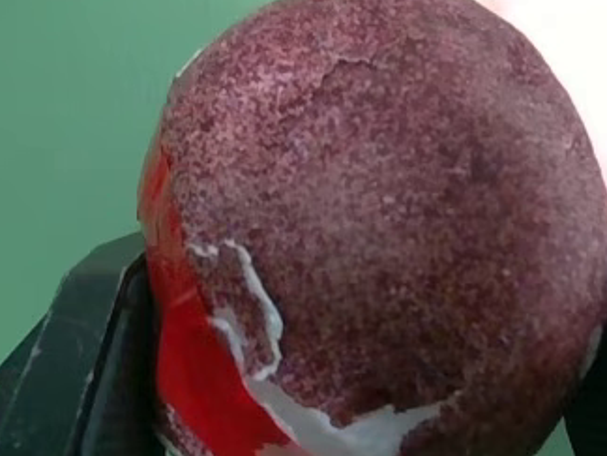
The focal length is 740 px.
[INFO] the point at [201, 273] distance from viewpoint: 6.6 cm.
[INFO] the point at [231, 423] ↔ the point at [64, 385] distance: 1.5 cm.
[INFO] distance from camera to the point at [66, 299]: 7.2 cm.
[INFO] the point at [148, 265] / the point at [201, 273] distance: 1.2 cm.
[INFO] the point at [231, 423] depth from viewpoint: 6.8 cm.
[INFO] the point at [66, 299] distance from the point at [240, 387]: 2.0 cm.
